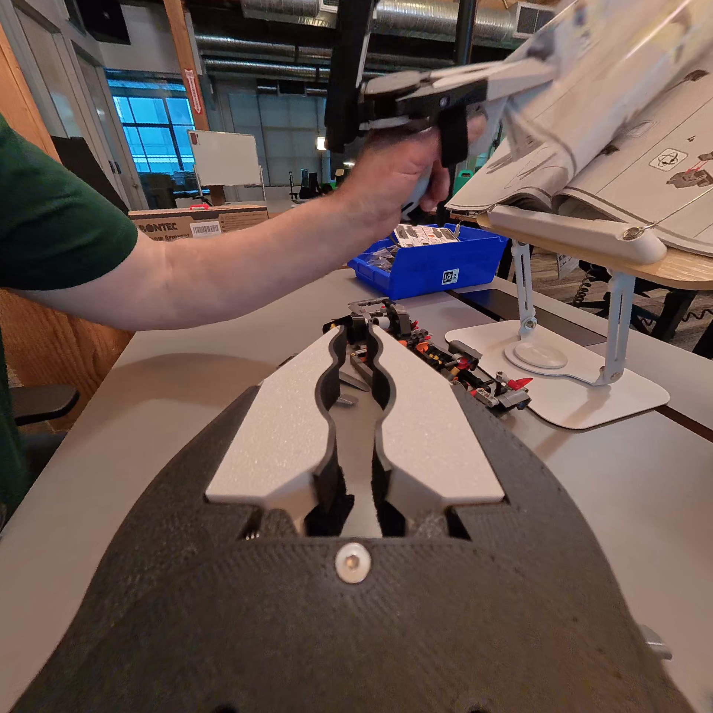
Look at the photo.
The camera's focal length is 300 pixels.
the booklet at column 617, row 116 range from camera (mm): 241
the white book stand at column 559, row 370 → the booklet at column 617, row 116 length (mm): 249
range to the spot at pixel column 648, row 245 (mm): 213
